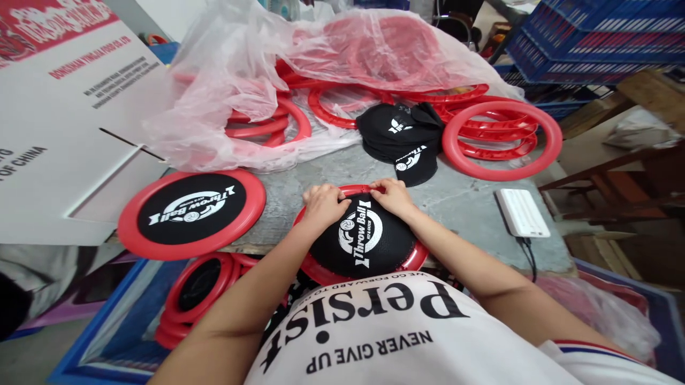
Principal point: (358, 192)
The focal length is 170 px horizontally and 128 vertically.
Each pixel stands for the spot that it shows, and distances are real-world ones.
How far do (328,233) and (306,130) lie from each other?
0.404m

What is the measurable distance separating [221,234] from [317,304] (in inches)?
12.08

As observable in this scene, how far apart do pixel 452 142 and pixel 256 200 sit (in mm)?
543

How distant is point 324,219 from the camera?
1.019 feet

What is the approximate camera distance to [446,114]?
51.1cm

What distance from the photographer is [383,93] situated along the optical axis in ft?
1.919

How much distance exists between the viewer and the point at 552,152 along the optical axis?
0.436 metres

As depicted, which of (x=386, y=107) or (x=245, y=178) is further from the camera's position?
(x=386, y=107)

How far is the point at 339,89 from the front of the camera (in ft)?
2.013

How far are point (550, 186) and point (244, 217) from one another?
169.5 centimetres

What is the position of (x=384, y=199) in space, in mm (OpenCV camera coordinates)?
(53, 19, 343)

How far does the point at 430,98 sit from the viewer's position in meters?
0.554

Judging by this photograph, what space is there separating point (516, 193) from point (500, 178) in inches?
2.86

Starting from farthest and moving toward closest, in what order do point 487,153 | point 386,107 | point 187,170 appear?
point 386,107
point 487,153
point 187,170

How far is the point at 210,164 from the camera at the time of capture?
39.1cm

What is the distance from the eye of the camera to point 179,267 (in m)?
0.740

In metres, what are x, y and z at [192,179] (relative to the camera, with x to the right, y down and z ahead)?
(-0.414, -0.043, 0.421)

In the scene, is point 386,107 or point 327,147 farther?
point 386,107

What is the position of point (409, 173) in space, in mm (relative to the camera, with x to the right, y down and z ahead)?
(139, -68, 458)

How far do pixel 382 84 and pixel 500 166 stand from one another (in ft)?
1.582

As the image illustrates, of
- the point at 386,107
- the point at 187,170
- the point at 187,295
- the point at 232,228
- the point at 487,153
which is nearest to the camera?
the point at 232,228

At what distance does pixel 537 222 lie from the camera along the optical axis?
0.370 metres
